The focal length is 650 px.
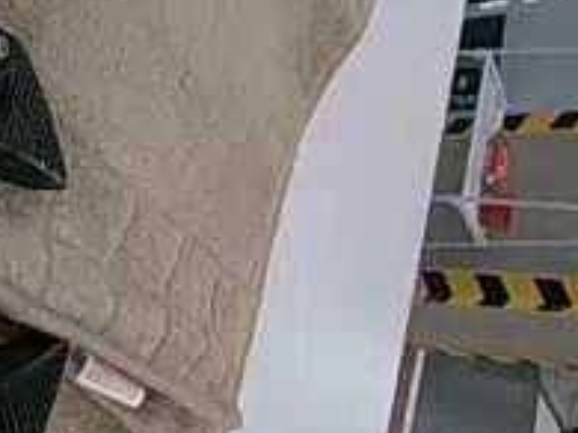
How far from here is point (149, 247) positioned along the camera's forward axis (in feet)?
0.795

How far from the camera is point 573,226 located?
2.044m

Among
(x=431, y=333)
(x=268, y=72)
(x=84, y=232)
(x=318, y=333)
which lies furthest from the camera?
(x=431, y=333)

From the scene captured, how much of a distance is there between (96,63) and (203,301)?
0.102m

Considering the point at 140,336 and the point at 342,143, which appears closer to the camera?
the point at 140,336

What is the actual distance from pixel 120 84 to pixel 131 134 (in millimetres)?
18

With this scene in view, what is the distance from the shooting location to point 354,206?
42.4 cm

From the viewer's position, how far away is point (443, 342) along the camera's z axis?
2666 millimetres

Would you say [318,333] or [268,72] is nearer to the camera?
[268,72]

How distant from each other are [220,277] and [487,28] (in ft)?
8.253

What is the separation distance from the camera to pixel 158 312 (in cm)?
24.3

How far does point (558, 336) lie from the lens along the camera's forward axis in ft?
7.439

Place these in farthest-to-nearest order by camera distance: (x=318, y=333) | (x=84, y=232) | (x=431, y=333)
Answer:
(x=431, y=333) → (x=318, y=333) → (x=84, y=232)

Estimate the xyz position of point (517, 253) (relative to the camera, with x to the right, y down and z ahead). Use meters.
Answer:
(0.740, 0.122, 2.082)

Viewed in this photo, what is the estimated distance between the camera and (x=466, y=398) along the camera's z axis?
3862 millimetres

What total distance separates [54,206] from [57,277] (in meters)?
0.023

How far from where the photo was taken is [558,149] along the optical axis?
7.244 ft

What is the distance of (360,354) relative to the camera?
43.4cm

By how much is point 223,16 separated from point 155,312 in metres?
0.130

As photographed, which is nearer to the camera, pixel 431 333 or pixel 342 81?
pixel 342 81

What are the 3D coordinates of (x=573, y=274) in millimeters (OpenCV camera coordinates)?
(882, 180, 1980)

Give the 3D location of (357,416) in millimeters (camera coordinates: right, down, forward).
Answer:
(46, 136, 428)

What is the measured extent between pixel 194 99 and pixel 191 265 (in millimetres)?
67
